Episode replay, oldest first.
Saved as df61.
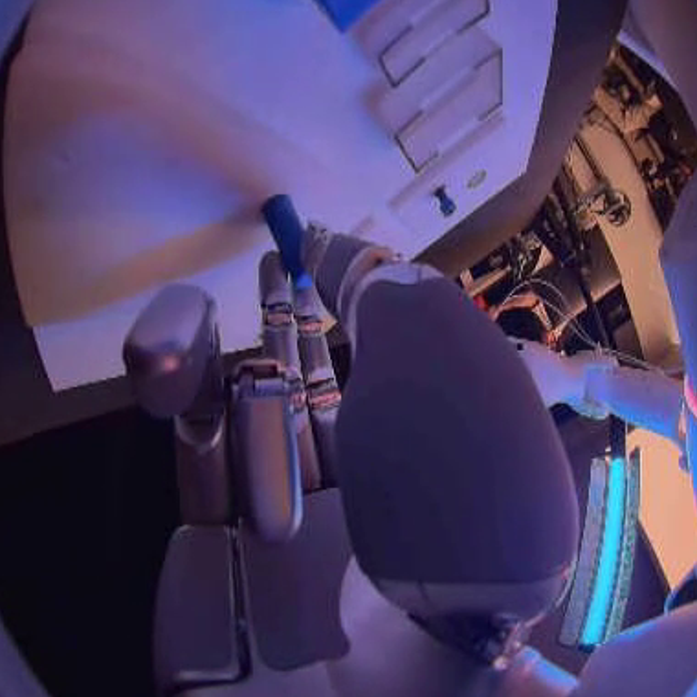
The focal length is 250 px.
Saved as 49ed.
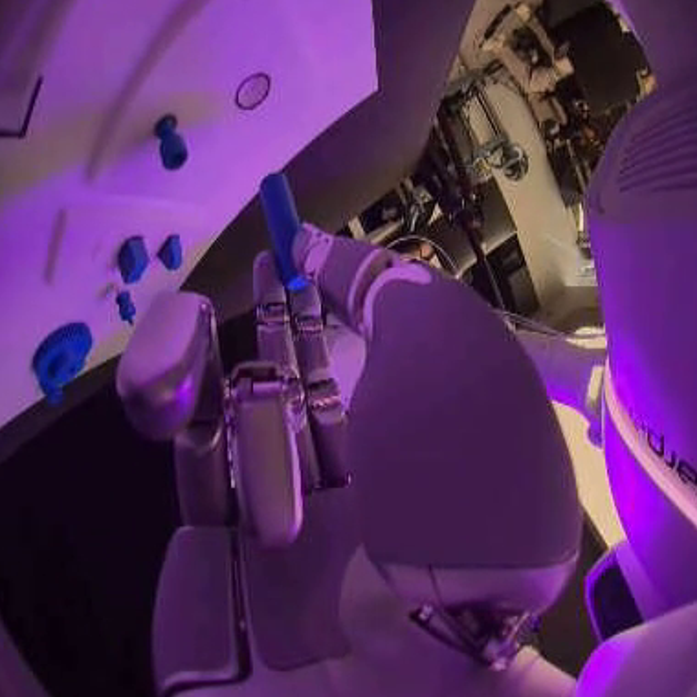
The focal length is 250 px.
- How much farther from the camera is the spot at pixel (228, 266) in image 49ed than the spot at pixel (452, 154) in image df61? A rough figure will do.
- 18 centimetres
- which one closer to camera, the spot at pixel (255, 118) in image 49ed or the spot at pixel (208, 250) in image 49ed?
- The spot at pixel (255, 118) in image 49ed
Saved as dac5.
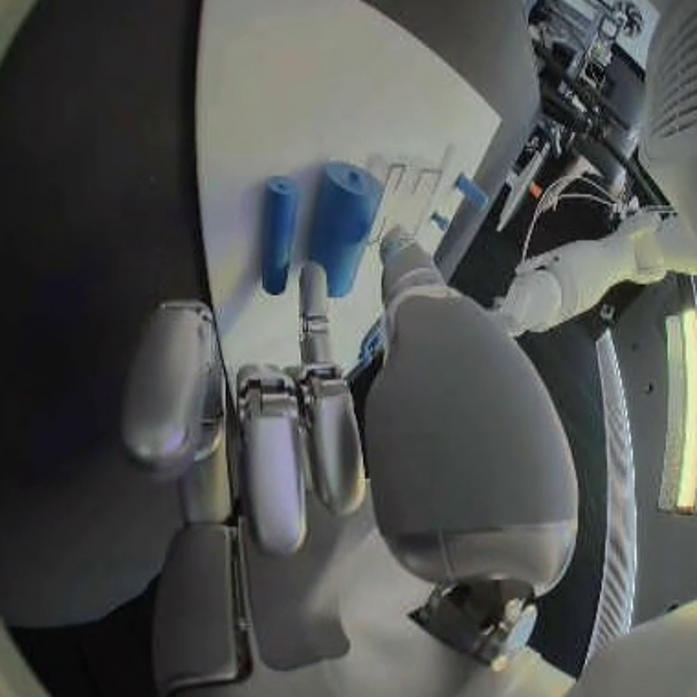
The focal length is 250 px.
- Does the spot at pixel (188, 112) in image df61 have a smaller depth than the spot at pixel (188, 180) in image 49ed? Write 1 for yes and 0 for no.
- 1
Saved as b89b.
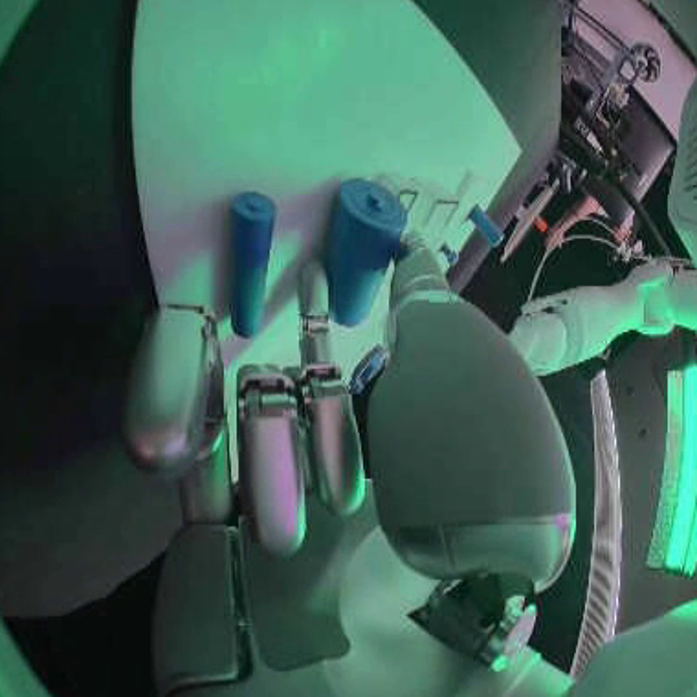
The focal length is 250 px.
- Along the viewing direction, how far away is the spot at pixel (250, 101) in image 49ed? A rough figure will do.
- 11 centimetres
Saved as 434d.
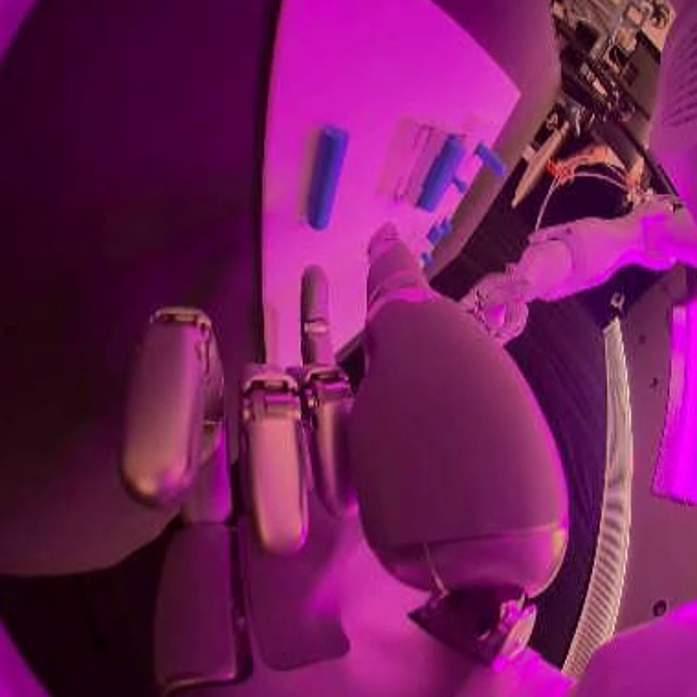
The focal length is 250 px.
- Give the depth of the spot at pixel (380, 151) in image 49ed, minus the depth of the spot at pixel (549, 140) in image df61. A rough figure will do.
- 13 centimetres
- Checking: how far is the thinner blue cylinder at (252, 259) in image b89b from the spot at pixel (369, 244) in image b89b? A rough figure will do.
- 5 centimetres
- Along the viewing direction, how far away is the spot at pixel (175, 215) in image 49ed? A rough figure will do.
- 15 centimetres
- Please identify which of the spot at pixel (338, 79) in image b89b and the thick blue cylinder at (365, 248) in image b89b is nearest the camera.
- The spot at pixel (338, 79) in image b89b
